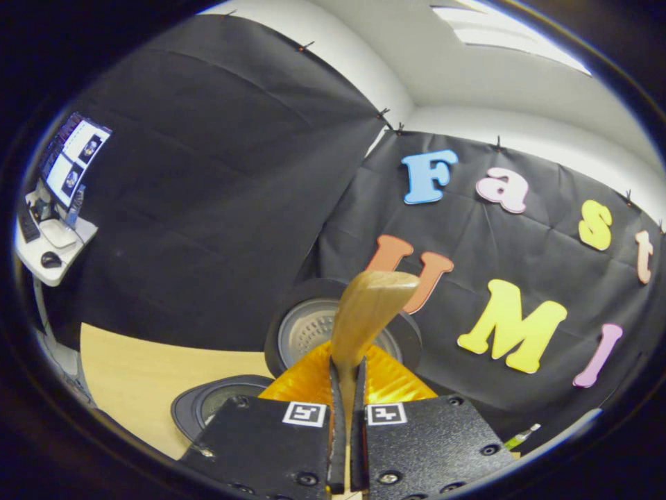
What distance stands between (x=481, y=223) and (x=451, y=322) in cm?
40.7

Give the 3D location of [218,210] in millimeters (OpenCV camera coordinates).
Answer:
(-429, -168, 744)

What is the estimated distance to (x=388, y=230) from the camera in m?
0.848

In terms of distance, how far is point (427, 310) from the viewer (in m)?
0.655

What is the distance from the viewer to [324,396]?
0.075 m

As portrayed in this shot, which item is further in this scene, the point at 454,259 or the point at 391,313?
the point at 454,259

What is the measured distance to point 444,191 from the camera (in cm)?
79.0

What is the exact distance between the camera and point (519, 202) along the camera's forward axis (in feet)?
1.987

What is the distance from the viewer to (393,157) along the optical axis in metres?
0.988

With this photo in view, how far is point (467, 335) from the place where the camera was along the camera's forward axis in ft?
1.821

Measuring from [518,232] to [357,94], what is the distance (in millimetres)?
1050

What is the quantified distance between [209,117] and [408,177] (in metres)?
0.874

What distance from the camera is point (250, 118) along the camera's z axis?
2.266 ft

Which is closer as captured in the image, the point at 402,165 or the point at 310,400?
the point at 310,400

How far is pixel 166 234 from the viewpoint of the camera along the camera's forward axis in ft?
2.175

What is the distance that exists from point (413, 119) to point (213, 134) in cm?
186.1

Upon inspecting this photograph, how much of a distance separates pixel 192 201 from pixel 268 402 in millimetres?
844

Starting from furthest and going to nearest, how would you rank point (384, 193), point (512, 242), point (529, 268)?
point (384, 193)
point (512, 242)
point (529, 268)

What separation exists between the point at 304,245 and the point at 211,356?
2.008ft

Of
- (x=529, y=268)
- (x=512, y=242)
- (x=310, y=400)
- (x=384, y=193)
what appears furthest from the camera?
(x=384, y=193)

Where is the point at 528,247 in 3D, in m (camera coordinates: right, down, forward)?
(0.669, -0.015, 0.547)

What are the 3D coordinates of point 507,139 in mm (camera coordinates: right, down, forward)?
(851, -625, 711)
